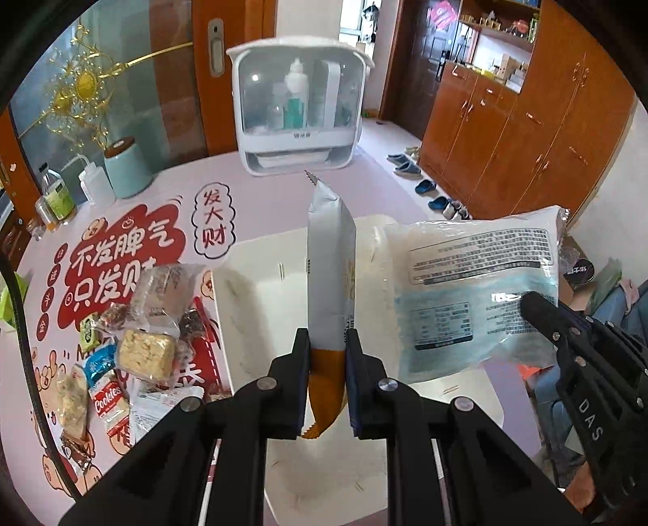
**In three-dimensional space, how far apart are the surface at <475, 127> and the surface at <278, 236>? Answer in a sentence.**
The surface at <475, 127> and the surface at <278, 236> sit about 177.4 centimeters from each other.

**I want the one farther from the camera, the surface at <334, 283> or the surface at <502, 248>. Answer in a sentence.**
Between the surface at <334, 283> and the surface at <502, 248>, the more distant from the lens is the surface at <502, 248>.

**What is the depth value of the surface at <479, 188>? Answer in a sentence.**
In camera coordinates, the surface at <479, 188> has a depth of 145.4 centimeters.

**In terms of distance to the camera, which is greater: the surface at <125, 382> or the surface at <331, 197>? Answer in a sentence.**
When the surface at <125, 382> and the surface at <331, 197> are compared by camera distance, the farther is the surface at <125, 382>.

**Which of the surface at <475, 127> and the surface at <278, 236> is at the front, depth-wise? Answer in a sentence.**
Looking at the surface at <475, 127> and the surface at <278, 236>, the camera sits closer to the surface at <278, 236>.

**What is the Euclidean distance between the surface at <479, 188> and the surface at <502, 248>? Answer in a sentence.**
A straight line from the surface at <479, 188> to the surface at <502, 248> would be 177.3 centimeters long.

